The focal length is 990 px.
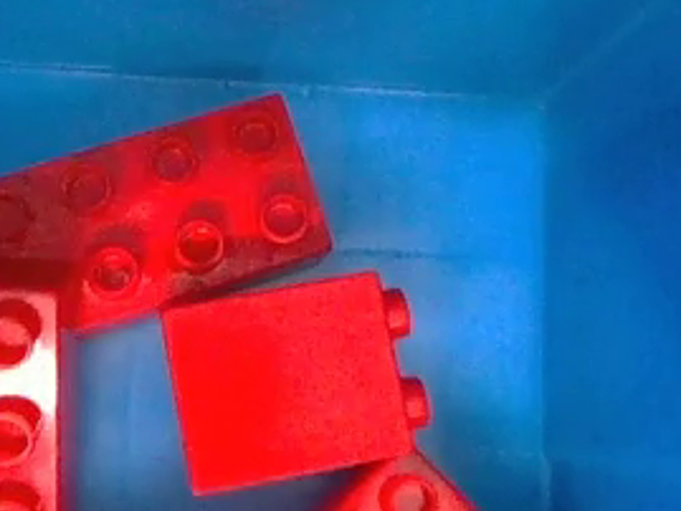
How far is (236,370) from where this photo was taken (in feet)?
0.553

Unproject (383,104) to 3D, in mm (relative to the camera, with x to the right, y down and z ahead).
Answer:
(8, -31, 206)

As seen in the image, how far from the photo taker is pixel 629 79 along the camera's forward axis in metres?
0.171

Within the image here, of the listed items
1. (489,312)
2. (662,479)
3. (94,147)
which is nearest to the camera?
(662,479)

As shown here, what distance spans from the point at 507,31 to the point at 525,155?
0.039 m

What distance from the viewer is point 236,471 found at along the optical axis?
16.7cm

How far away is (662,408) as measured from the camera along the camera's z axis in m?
0.158

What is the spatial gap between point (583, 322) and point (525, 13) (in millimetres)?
58

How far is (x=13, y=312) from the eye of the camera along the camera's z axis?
0.153 metres

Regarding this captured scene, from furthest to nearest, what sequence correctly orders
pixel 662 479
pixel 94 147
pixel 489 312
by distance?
pixel 489 312 → pixel 94 147 → pixel 662 479

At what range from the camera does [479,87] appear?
0.203m

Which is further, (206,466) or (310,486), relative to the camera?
(310,486)

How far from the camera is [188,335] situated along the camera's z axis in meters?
0.169

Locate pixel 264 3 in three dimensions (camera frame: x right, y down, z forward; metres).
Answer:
(-0.013, -0.042, 0.164)

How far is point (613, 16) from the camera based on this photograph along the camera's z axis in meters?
0.166

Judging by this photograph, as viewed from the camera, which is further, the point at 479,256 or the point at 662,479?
the point at 479,256

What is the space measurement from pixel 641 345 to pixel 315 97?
81 mm

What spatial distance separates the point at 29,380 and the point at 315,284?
0.051 metres

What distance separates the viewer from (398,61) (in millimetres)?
190

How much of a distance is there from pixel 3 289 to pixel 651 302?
0.340 feet

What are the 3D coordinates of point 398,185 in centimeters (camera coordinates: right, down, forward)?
(1.2, -1.4, 20.5)

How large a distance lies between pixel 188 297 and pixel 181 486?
3.9 centimetres

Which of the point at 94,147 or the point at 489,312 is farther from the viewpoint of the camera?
the point at 489,312
